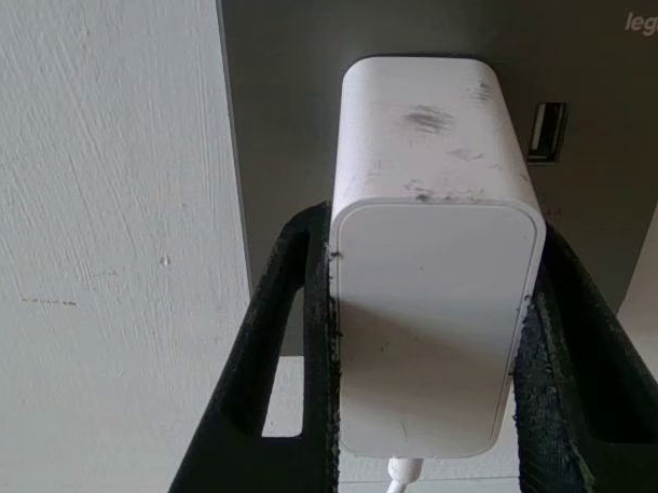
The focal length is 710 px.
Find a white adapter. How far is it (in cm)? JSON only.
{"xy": [435, 241], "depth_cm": 9.4}
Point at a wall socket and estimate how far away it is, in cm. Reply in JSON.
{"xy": [593, 41], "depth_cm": 12.1}
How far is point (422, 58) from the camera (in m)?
0.121
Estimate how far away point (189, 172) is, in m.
0.147
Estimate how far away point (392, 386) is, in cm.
11.0
